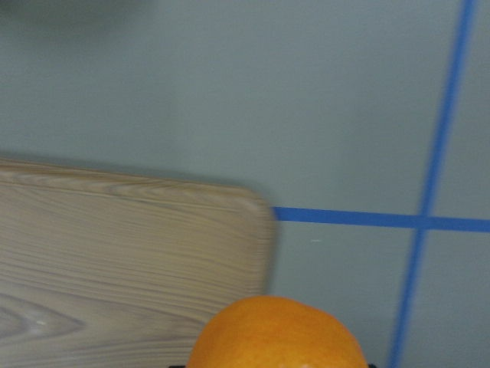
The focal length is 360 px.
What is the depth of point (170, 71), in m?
0.236
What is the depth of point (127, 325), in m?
0.246
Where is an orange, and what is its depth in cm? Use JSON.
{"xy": [279, 334], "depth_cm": 12.1}
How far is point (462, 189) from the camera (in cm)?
26.3
